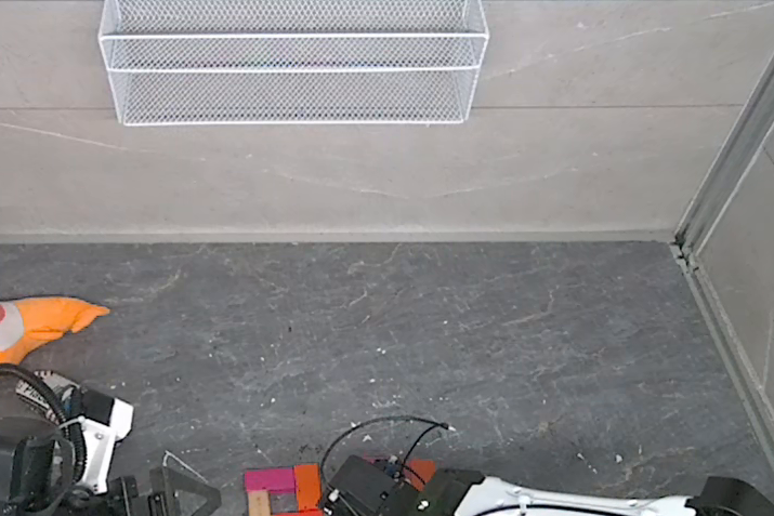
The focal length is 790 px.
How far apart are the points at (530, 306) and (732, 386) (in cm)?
28.9
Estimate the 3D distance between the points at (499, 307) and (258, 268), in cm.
36.1
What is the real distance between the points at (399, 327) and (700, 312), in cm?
46.4
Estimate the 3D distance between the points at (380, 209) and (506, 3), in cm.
35.8
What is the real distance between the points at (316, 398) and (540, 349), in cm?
32.5
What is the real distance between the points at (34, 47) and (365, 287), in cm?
56.1
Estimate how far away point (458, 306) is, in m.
1.15
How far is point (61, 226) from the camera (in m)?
1.25
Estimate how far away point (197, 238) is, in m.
1.24
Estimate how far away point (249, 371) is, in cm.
107.8
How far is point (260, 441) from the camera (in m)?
1.01
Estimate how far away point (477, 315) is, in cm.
114.2
